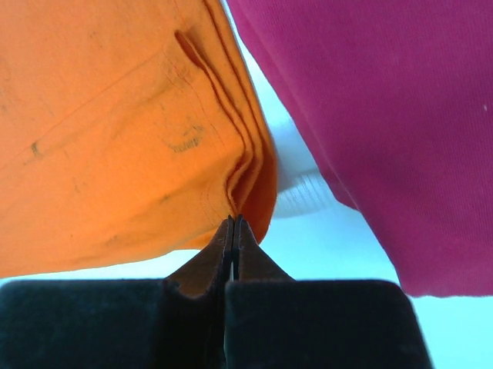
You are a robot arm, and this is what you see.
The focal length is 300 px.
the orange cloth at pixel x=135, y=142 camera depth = 20.0 cm
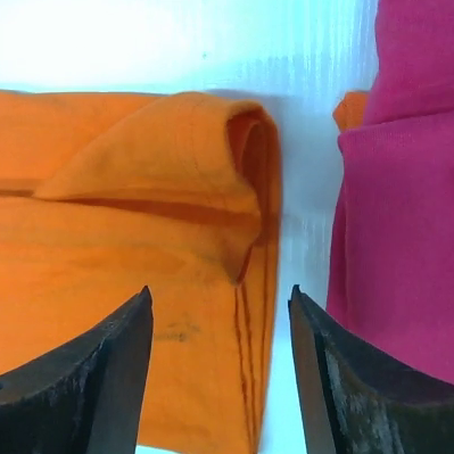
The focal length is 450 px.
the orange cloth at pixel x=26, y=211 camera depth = 21.3 cm
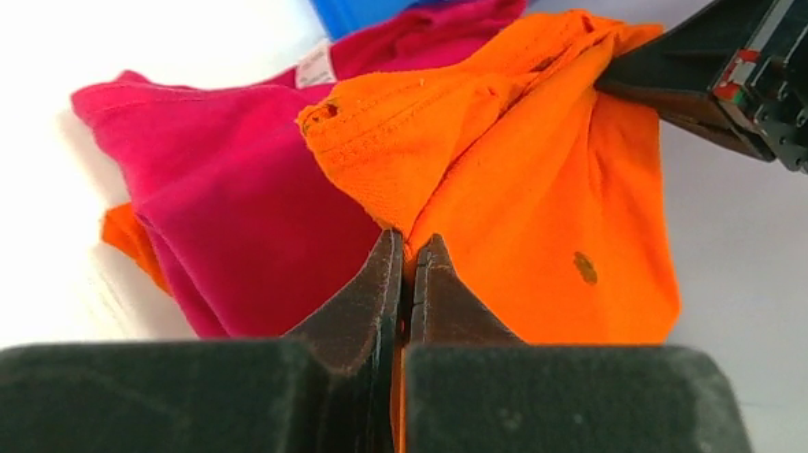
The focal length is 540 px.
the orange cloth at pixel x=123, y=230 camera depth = 20.5 cm
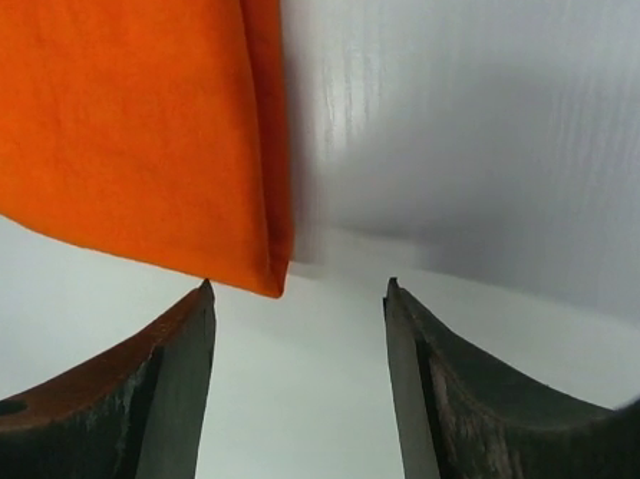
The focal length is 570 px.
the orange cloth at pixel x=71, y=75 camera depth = 16.1 cm
